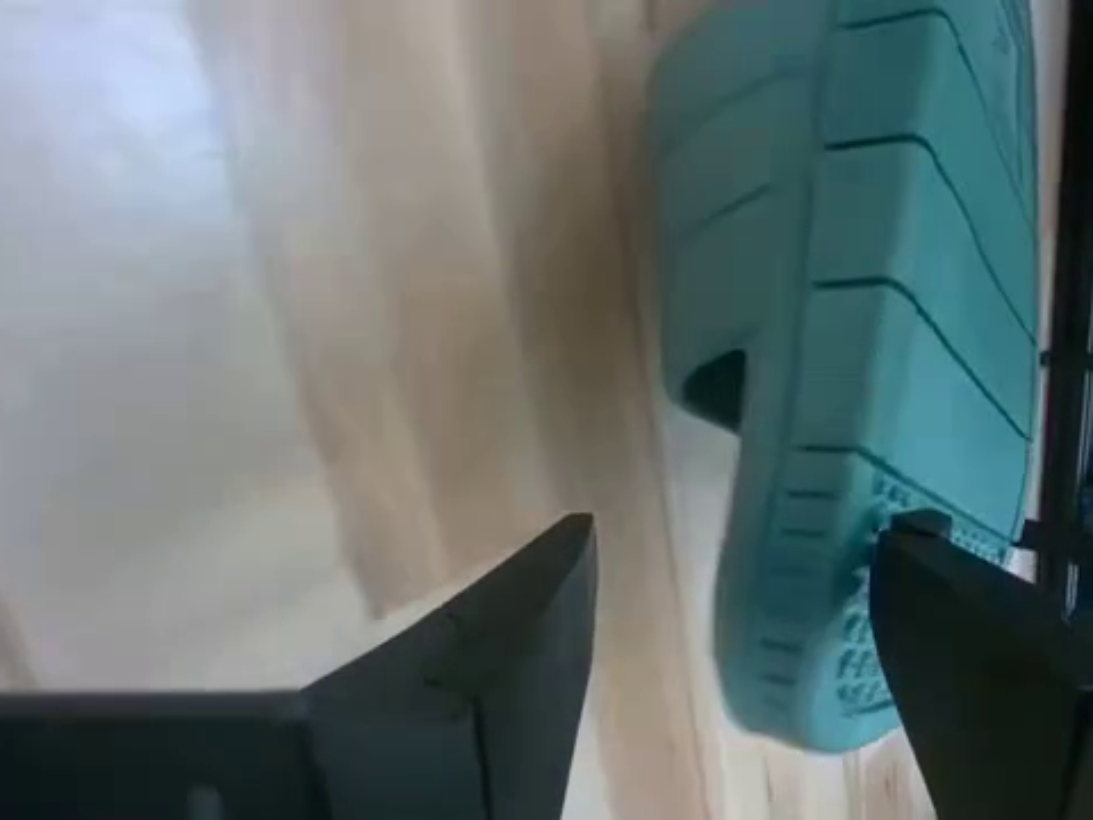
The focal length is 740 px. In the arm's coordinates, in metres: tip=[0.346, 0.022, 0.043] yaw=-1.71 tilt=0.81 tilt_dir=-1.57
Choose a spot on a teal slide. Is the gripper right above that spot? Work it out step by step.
Teal slide: at (839, 126)
Spot straight below the gripper: (731, 537)
Offset right in the picture: about 0.027 m
Offset up in the picture: about 0.060 m
Picture right, in the arm's axes = (cos(yaw), sin(yaw)) = (cos(-1.71), sin(-1.71)) = (-0.139, -0.990)
Picture up, in the arm's axes = (-sin(yaw), cos(yaw)) = (0.990, -0.139)
Move = offset right * picture right + offset up * picture up = 0.027 * (-0.139, -0.990) + 0.060 * (0.990, -0.139) = (0.056, -0.035) m
Goal = tip + move = (0.346, 0.022) + (0.056, -0.035) = (0.402, -0.013) m
Distance to move = sqrt(0.056^2 + (-0.035)^2) = 0.066 m
Lined up (within 0.02 m)? 0.066 >= 0.02, so no
